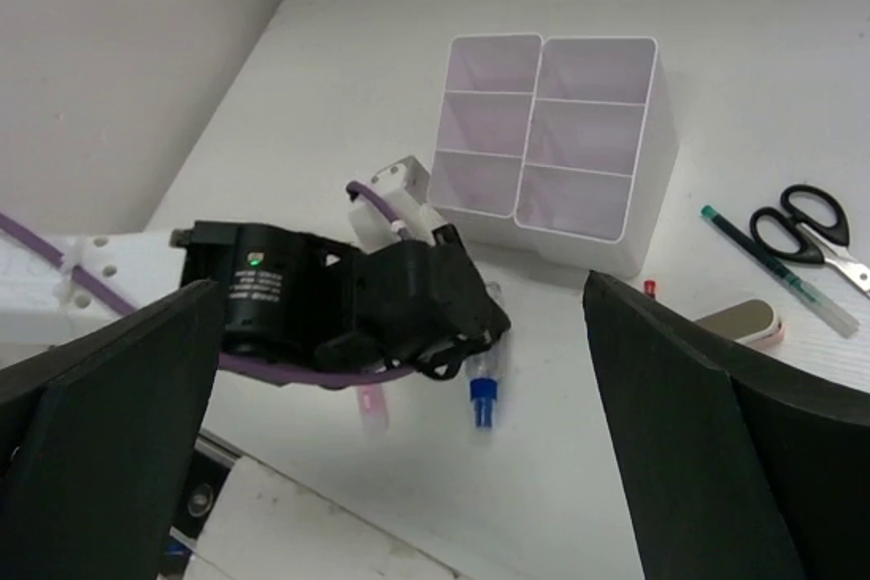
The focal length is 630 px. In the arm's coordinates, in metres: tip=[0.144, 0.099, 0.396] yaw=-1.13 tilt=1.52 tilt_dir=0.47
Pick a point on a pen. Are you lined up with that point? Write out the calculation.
Pen: pixel (805, 291)
Where the gripper would land, going straight down: (681, 532)
Error right in the picture ~ 0.124 m
Error up in the picture ~ 0.146 m
Picture right, in the arm's axes = (cos(yaw), sin(yaw)) = (cos(-1.13), sin(-1.13)) = (0.427, -0.904)
Picture up, in the arm's axes = (-sin(yaw), cos(yaw)) = (0.904, 0.427)
Move = error right * picture right + error up * picture up = 0.124 * (0.427, -0.904) + 0.146 * (0.904, 0.427) = (0.185, -0.050) m
Target = tip + move = (0.144, 0.099) + (0.185, -0.050) = (0.329, 0.049) m
Distance to move = sqrt(0.185**2 + (-0.050)**2) = 0.192 m
Lined up (within 0.02 m)? 0.192 >= 0.02, so no
